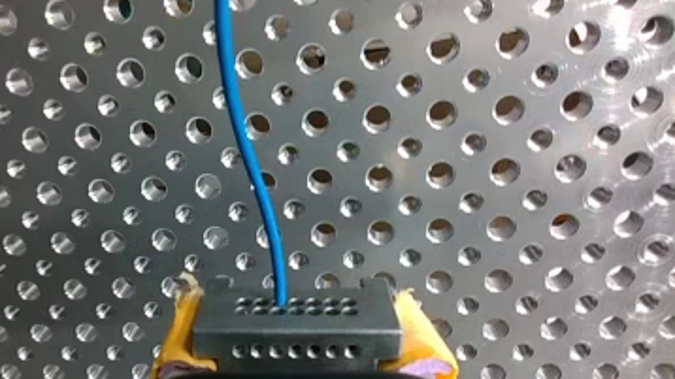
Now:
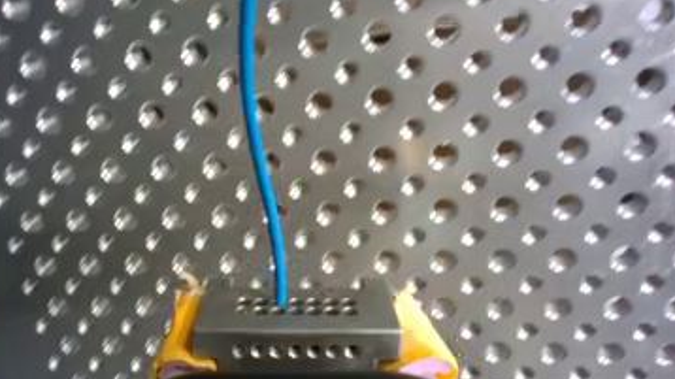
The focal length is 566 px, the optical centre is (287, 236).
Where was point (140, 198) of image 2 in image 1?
[129, 220]
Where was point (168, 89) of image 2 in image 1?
[160, 108]
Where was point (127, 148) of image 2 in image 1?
[116, 167]
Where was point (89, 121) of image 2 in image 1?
[77, 140]
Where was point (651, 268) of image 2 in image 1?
[646, 287]
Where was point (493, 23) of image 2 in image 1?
[491, 41]
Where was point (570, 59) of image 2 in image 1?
[567, 78]
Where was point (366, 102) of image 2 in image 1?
[363, 122]
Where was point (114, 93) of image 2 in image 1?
[103, 111]
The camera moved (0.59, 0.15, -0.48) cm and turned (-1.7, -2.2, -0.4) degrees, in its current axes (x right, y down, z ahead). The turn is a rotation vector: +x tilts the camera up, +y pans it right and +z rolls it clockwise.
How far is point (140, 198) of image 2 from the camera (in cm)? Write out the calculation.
Match in image 1: (129, 220)
Lens distortion: small
Corrected for the turn = (129, 220) rotated by (1.7, 2.2, 0.4) degrees = (152, 202)
Disparity in x = 152 − 140 = 12 px
Pixels from centre = 152 − 287 = -135 px
Depth = (focal length × move right − pixels from centre × move ahead) ÷ disparity = (566 × 0.59 − (-135) × (-0.48)) ÷ 12 = (333.94 − 64.8) ÷ 12 = 269.14 ÷ 12 = 22.4 cm
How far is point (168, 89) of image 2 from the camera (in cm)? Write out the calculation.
Match in image 1: (160, 108)
Lens distortion: small
Corrected for the turn = (160, 108) rotated by (1.7, 2.2, 0.4) degrees = (183, 90)
Disparity in x = 183 − 168 = 15 px
Pixels from centre = 183 − 287 = -104 px
Depth = (focal length × move right − pixels from centre × move ahead) ÷ disparity = (566 × 0.59 − (-104) × (-0.48)) ÷ 15 = (333.94 − 49.92) ÷ 15 = 284.02 ÷ 15 = 18.9 cm
